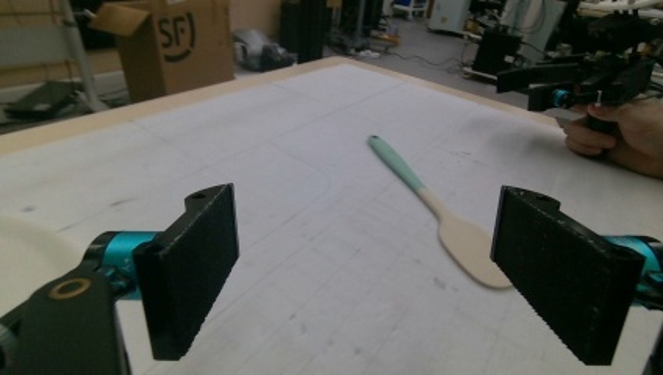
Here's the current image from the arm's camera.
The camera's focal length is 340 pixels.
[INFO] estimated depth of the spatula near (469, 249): 24.6 centimeters
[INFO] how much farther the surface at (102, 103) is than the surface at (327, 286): 154.2 centimeters
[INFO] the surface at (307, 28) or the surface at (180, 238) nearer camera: The surface at (180, 238)
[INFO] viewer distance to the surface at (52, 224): 22.4 centimeters
